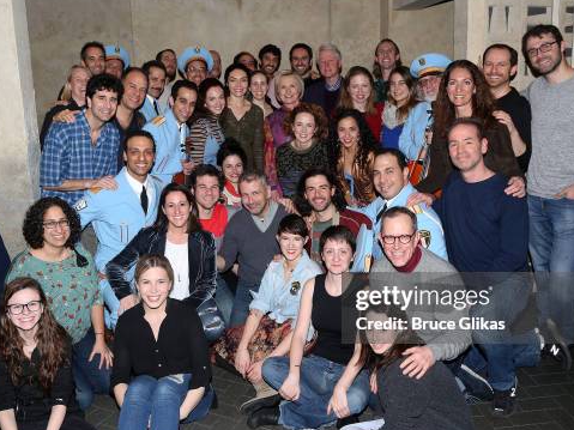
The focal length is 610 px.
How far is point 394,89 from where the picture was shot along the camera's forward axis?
6.85 meters

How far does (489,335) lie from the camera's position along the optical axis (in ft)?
16.1

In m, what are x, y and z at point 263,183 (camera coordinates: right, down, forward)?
(-0.23, -0.29, 5.71)

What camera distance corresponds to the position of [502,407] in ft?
15.9

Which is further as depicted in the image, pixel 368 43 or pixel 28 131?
pixel 368 43

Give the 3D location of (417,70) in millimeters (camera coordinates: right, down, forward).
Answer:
(1398, -1552, 6548)

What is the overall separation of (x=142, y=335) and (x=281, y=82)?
3.69 m

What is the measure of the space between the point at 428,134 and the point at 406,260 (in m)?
2.05

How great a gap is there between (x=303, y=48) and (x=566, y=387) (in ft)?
19.7

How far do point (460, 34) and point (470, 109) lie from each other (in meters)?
2.09

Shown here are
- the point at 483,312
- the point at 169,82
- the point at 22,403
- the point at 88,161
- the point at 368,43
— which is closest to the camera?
the point at 22,403

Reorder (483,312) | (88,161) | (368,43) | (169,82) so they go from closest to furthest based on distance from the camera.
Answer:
(483,312) → (88,161) → (169,82) → (368,43)

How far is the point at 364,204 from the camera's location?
579 centimetres

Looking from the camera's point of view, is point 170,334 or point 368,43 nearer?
point 170,334

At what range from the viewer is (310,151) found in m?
6.29

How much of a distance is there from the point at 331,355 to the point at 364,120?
283 centimetres

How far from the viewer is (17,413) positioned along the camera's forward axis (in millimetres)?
4123

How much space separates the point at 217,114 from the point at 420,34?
694cm

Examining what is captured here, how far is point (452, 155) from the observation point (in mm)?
4856

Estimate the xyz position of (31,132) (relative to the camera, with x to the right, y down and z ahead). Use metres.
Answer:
(-2.56, -0.83, 6.04)

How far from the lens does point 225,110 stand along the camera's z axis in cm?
711

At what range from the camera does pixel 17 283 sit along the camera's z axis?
161 inches
